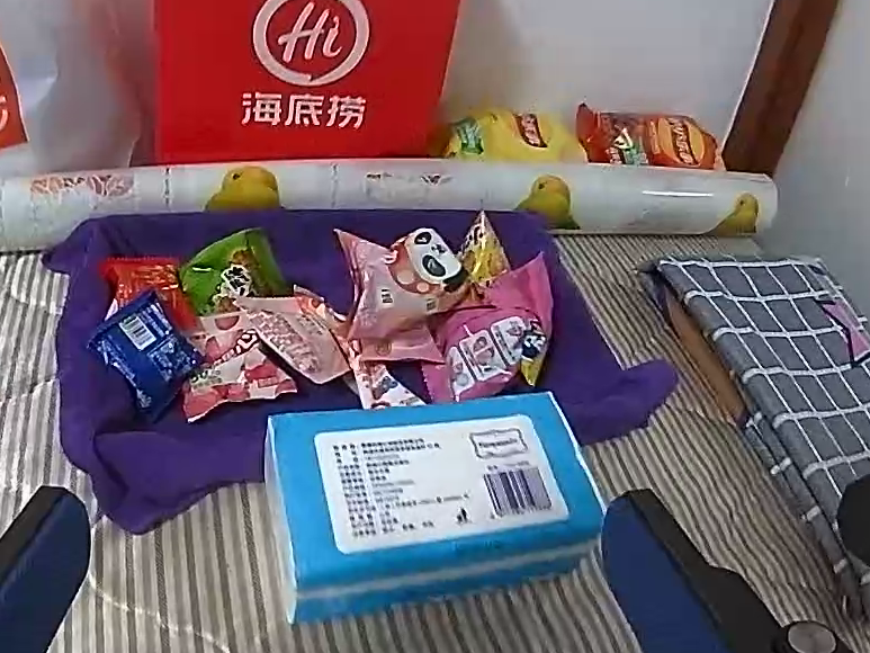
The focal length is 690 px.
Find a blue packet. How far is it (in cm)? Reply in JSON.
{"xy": [142, 352], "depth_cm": 38.5}
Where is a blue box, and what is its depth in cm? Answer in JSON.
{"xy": [427, 504], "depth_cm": 30.7}
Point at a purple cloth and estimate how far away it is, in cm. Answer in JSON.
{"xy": [134, 459], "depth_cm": 33.2}
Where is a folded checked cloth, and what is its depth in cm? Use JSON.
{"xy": [821, 381], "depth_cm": 46.0}
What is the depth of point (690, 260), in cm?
54.1
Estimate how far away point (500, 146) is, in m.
0.62
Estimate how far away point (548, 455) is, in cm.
33.7
